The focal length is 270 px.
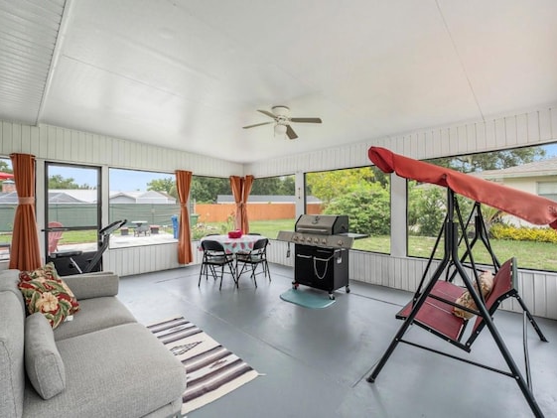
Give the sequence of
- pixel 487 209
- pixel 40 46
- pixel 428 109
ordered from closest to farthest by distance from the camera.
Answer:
pixel 40 46 < pixel 428 109 < pixel 487 209

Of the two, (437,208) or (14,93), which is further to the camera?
(437,208)

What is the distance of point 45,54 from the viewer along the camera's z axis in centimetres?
216

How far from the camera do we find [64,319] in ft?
6.90

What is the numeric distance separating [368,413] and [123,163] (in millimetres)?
5325

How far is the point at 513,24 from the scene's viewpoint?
1834 millimetres

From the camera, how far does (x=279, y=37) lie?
6.61 ft

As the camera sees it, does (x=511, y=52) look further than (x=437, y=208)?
No

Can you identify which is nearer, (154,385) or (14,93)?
(154,385)

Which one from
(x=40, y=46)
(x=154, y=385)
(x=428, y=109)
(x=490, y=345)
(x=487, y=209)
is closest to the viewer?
(x=154, y=385)

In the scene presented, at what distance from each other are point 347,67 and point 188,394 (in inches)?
115

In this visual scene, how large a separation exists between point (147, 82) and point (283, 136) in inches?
92.0

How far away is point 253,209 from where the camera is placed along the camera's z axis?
7447 mm

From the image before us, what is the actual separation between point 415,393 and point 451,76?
2704 millimetres

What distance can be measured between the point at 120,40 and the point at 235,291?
3.54 meters

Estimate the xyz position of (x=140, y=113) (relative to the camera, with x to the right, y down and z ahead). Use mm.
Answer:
(-1864, -1286, 3667)

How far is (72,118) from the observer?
154 inches

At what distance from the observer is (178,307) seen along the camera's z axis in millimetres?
3675

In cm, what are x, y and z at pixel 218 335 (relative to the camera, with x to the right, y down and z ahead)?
(-64, 135, 290)

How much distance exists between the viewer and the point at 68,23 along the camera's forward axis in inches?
74.1

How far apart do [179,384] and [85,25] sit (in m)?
2.45

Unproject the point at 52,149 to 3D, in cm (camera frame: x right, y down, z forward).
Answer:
(-360, -95, 431)

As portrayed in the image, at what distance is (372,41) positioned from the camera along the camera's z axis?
2.04 metres
